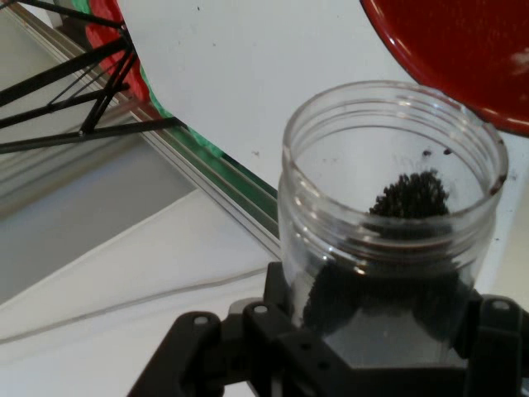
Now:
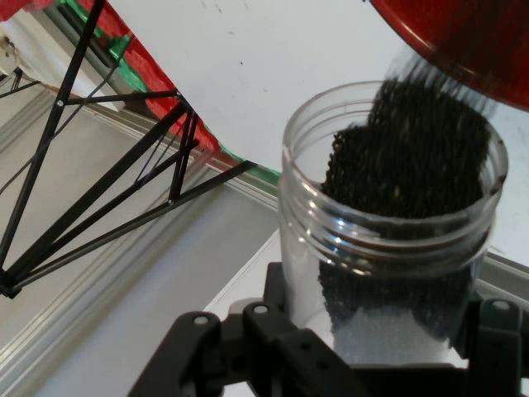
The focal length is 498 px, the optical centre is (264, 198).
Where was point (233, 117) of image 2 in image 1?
[174, 67]
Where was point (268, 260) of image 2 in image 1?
[164, 223]
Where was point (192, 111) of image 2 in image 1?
[131, 51]
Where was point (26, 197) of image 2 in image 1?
out of view
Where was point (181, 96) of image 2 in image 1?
[125, 31]
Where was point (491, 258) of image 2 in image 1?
hidden
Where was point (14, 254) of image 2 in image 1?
out of view
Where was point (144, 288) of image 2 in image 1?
[24, 216]
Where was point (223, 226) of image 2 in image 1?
[128, 177]
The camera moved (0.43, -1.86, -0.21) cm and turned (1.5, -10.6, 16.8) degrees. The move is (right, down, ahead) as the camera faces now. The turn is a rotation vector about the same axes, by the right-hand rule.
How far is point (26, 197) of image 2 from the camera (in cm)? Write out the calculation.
In image 1: out of view, so can't triangulate
Depth by eye: about 84.5 cm
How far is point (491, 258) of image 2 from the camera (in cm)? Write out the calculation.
In image 1: hidden, so can't triangulate
Depth by eye: about 57.6 cm
